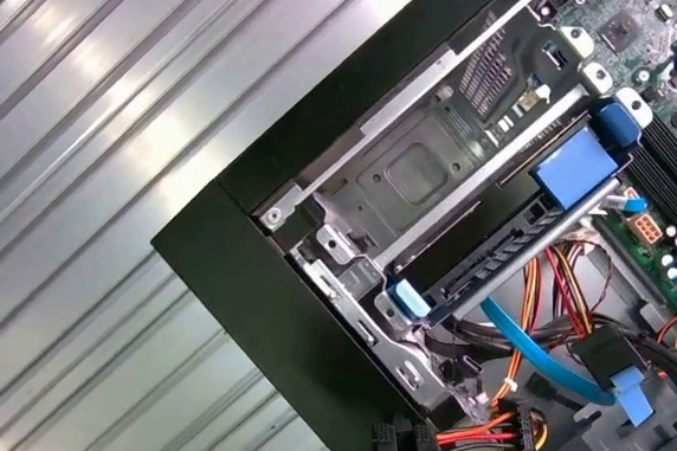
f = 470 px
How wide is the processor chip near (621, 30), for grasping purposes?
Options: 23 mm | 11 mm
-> 23 mm
